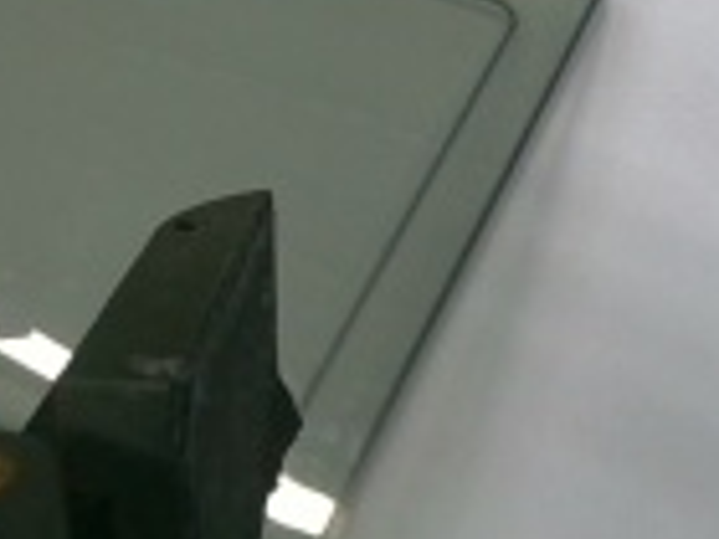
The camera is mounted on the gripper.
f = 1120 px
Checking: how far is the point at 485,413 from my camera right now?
Approx. 18.2 centimeters
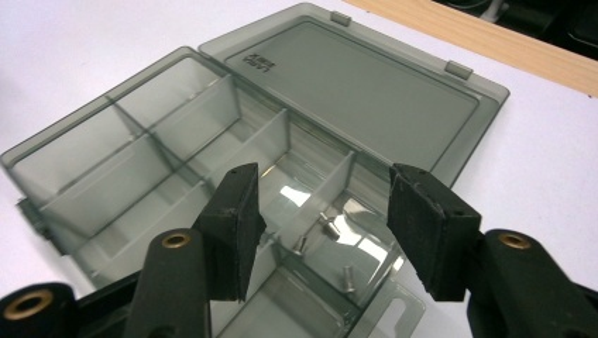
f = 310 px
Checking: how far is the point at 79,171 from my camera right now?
Approx. 20.3 centimeters
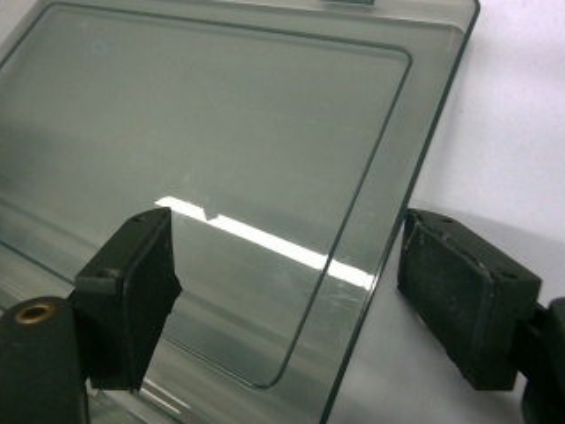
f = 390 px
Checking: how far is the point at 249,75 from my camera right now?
Approx. 13.8 centimeters
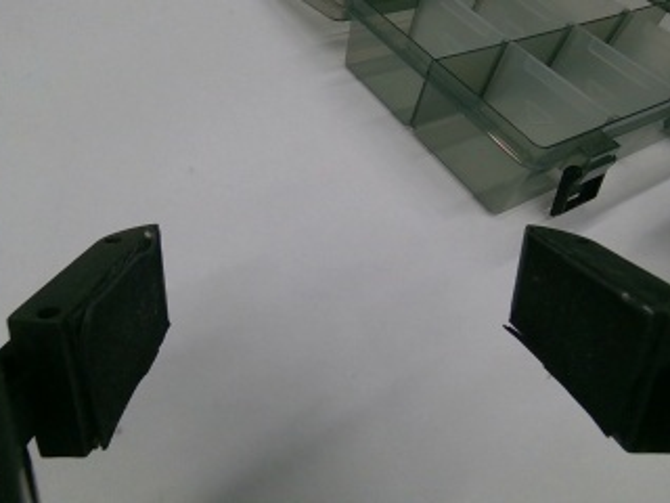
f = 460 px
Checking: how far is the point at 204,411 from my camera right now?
Approx. 14.0 centimeters
